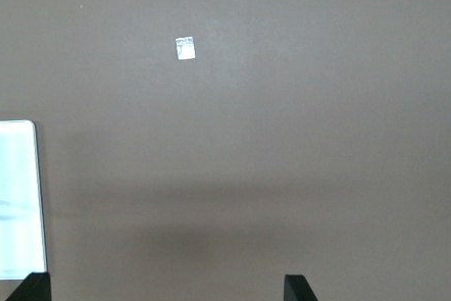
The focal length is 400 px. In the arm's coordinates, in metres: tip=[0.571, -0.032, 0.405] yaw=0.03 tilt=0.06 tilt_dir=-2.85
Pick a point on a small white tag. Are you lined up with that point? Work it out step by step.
Small white tag: pixel (185, 44)
Where the gripper would land: (203, 146)
Error right in the image ≈ -0.023 m
Error up in the image ≈ 0.146 m
Image right, in the arm's axes = (cos(yaw), sin(yaw)) = (cos(0.03), sin(0.03)) = (1.000, 0.030)
Image up, in the arm's axes = (-sin(yaw), cos(yaw)) = (-0.030, 1.000)
Move = error right × image right + error up × image up = -0.023 × (1.000, 0.030) + 0.146 × (-0.030, 1.000) = (-0.027, 0.145) m
New position = tip + move = (0.571, -0.032) + (-0.027, 0.145) = (0.544, 0.113) m
Length of the move = √((-0.027)² + 0.145²) = 0.147 m
Lined up (within 0.02 m)? 0.147 ≥ 0.02, so no
